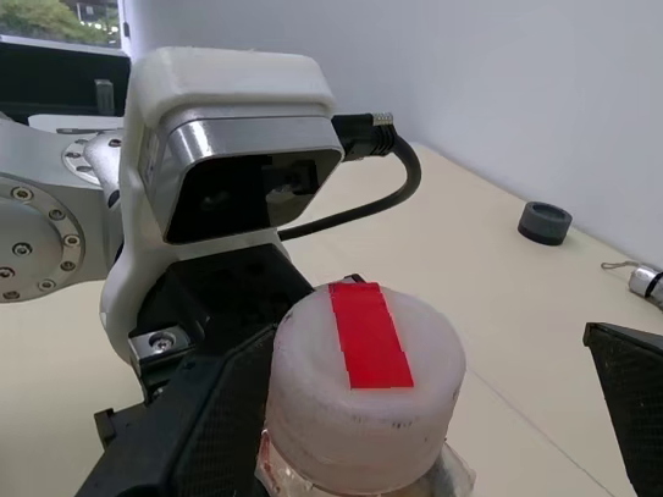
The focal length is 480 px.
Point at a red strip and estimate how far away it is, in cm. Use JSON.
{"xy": [375, 359], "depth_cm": 10.1}
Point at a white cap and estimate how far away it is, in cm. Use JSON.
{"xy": [354, 440], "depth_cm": 9.3}
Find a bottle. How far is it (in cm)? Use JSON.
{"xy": [364, 479], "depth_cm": 9.9}
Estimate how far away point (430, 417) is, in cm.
9.6
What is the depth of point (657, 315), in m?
0.54
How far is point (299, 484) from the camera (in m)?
0.10
